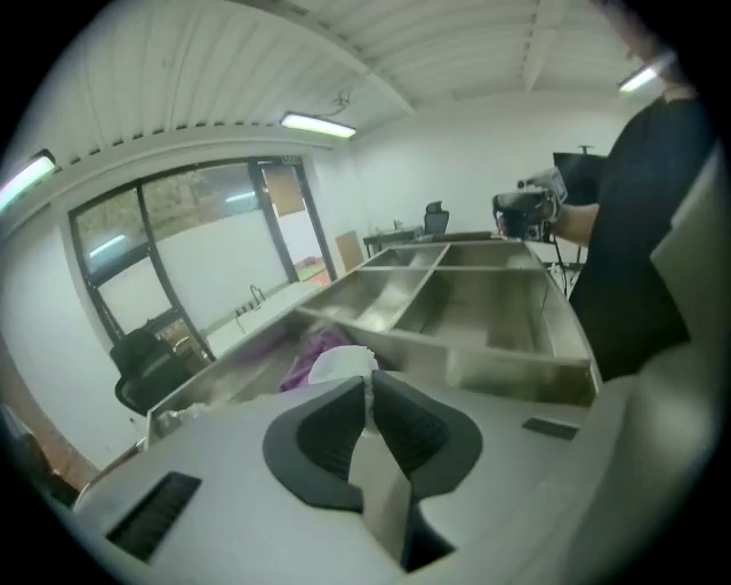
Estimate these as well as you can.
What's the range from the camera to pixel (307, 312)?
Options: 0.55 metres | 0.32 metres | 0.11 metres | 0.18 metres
0.32 metres
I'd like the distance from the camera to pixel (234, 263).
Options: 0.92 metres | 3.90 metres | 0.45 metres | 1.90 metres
1.90 metres
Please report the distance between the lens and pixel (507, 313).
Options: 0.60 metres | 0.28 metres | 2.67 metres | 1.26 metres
0.28 metres
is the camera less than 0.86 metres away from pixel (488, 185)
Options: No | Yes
No
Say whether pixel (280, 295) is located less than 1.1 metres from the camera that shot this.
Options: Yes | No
No
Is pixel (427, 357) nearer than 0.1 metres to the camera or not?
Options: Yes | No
No
